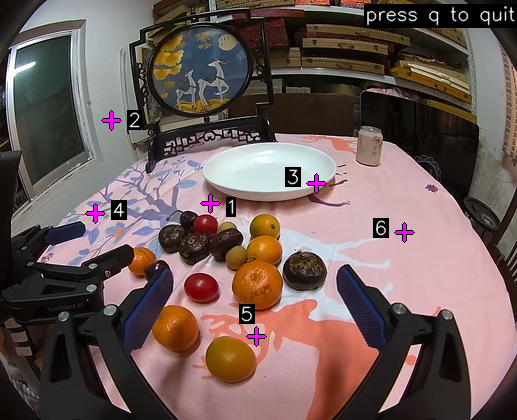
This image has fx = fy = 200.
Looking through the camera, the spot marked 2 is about 103.0 centimeters away.
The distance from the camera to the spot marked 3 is 35.0 centimeters.
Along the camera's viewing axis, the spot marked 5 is 14.5 centimeters out.
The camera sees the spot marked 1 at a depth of 33.0 centimeters.
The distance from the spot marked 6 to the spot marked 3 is 18.2 centimeters.
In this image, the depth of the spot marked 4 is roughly 34.7 centimeters.
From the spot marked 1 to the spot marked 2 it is 134.2 centimeters.
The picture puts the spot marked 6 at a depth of 22.1 centimeters.
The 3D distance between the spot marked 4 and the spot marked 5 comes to 43.2 centimeters.
